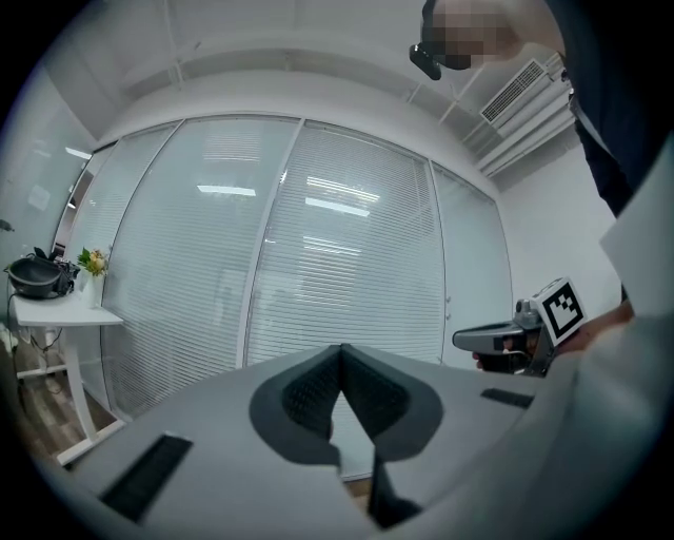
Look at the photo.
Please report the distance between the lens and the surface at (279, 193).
24.0 in
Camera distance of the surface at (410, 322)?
26.1 in
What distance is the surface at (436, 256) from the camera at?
29.7 in
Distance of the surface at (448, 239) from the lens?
31.4 in
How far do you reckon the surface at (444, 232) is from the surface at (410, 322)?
21.9 in
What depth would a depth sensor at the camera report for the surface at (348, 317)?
23.7 in
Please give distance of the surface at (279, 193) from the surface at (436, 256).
32.3 in
